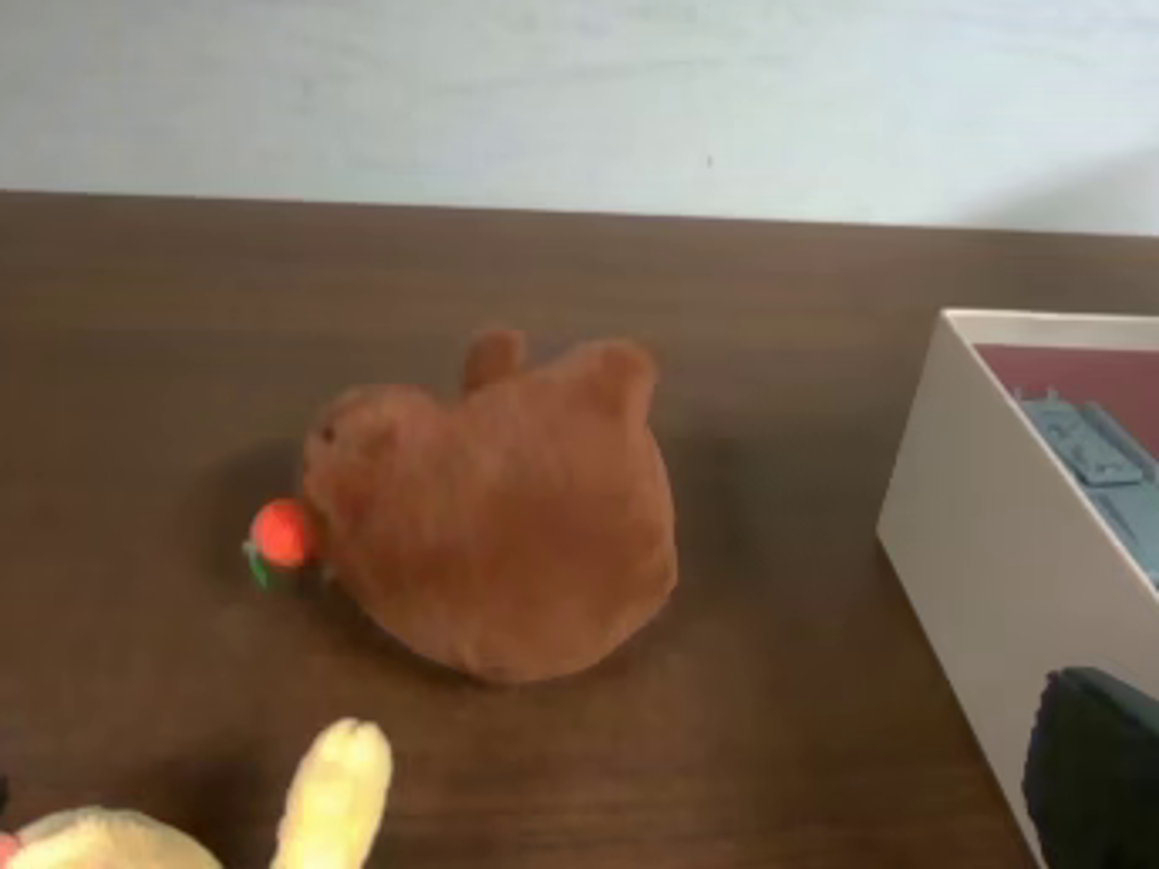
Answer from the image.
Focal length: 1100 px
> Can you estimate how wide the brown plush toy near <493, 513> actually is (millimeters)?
Around 108mm.
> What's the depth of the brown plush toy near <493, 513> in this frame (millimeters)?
Around 297mm.
